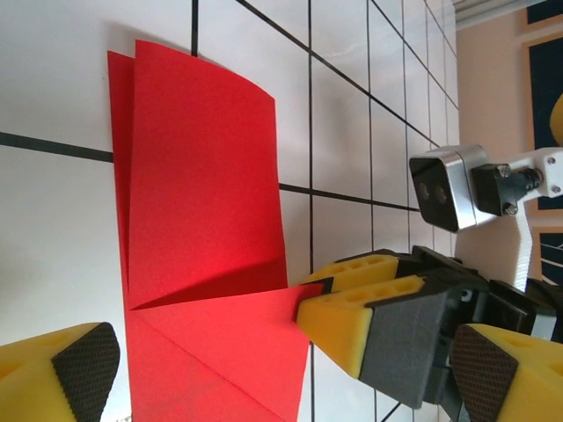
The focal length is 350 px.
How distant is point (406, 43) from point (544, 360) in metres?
0.43

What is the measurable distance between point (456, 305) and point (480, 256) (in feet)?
0.15

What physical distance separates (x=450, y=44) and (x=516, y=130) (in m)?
0.20

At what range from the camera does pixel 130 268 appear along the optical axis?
136mm

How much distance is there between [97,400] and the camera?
8.6 cm

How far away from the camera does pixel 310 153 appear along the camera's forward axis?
0.24 m

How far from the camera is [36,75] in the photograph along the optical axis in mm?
113

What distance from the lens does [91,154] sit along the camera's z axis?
0.413 feet

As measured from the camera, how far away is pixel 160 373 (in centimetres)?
14.4

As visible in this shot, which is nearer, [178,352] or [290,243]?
[178,352]

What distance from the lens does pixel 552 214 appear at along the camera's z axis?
1.999ft

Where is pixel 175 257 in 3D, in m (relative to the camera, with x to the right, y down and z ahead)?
(-0.046, 0.019, 0.152)

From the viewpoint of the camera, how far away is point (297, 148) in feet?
0.75

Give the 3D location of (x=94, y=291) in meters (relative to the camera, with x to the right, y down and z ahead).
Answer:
(-0.067, 0.028, 0.125)

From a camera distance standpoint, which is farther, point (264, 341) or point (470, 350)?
point (264, 341)

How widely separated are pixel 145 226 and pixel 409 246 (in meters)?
0.33

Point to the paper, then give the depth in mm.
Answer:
[202,167], 165 mm

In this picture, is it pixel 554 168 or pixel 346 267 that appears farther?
pixel 346 267
